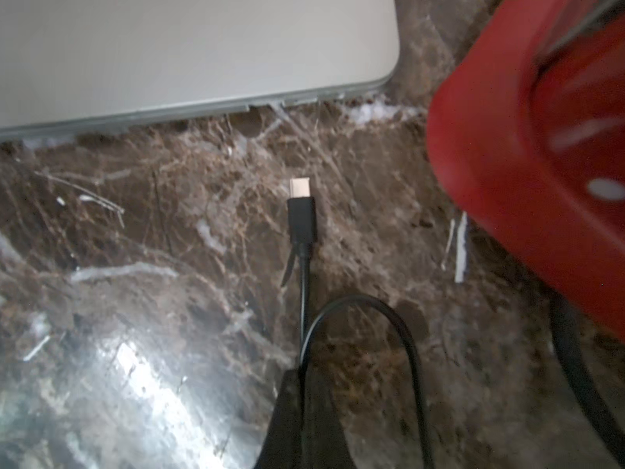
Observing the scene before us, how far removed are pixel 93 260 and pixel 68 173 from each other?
34mm

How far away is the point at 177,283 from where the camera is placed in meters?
0.10

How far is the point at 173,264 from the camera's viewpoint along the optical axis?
0.326 ft

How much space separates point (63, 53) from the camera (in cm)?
8.8

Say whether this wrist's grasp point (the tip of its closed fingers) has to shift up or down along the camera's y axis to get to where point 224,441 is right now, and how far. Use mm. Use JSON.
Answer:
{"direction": "down", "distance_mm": 22}

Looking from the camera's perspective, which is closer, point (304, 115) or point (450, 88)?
point (450, 88)

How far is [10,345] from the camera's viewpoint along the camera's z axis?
0.10 metres

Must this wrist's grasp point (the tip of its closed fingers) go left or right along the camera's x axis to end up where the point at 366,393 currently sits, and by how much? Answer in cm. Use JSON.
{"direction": "right", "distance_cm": 2.3}

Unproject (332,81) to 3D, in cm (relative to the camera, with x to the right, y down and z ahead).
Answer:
(0.7, -4.9, 9.0)

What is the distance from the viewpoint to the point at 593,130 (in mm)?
54

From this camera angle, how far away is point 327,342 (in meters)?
0.10

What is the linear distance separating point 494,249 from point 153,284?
13.1 cm

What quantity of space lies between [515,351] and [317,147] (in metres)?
0.10

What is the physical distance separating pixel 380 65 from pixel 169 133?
82mm

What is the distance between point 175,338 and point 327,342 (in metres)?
0.06

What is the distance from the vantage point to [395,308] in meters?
0.10

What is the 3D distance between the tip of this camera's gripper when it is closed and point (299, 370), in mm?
4

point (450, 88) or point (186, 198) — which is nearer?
point (450, 88)

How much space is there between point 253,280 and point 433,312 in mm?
69

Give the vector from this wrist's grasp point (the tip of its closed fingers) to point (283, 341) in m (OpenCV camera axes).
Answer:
(-0.009, -0.012, 0.004)

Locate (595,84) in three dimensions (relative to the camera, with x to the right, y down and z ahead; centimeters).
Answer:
(5.3, -2.6, 5.1)

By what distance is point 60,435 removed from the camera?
0.316 ft

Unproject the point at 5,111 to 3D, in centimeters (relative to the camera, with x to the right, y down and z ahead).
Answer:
(-10.7, -4.0, 8.7)

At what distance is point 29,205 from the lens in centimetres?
9.9
